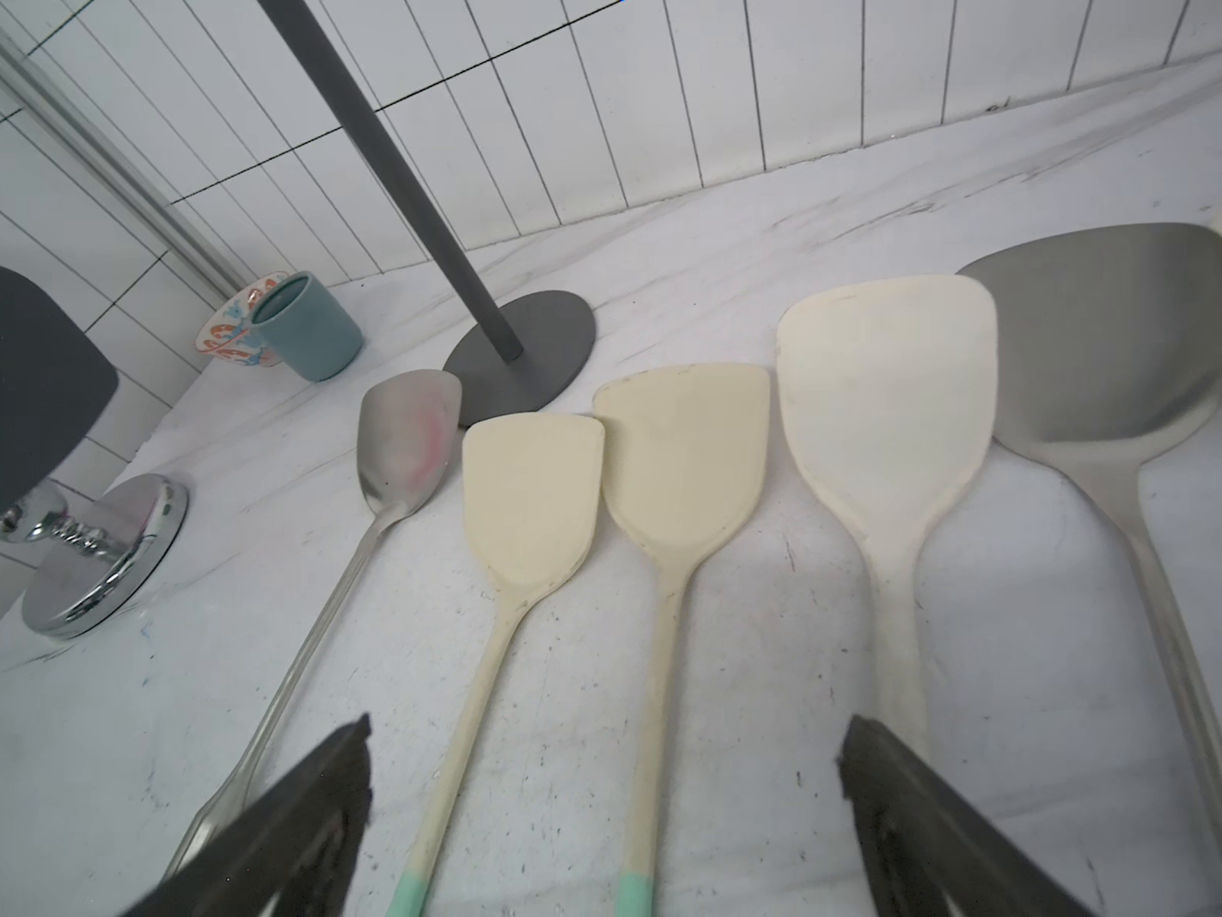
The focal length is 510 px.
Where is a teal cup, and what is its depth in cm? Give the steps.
Pixel: (302, 322)
Endpoints: (269, 290), (347, 364)
Size in pixels = √((347 − 269)² + (364 − 290)²) = 108 px
Actual size ≈ 10.2 cm
Distance = focal length × actual size ÷ size in pixels = 510 × 10.2 ÷ 108 = 48.2 cm
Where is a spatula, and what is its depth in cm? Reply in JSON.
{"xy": [888, 348], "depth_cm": 24.0}
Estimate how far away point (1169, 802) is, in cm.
15.3
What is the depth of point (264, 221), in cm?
63.9
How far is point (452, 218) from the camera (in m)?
0.57
